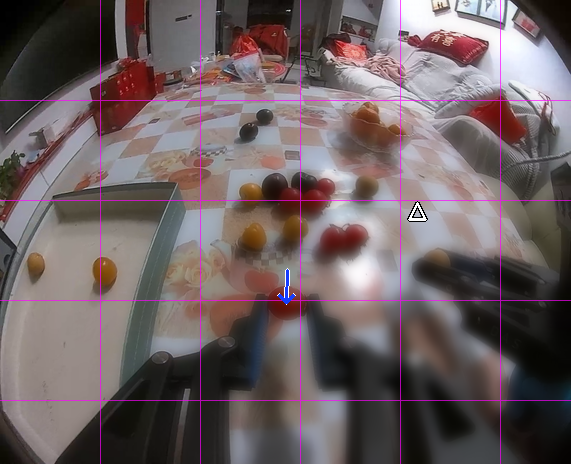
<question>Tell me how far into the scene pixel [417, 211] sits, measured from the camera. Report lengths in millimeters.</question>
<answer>about 237 mm</answer>
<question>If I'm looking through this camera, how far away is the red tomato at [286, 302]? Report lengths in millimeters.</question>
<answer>about 113 mm</answer>
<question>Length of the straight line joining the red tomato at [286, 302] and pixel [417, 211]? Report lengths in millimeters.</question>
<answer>about 214 mm</answer>
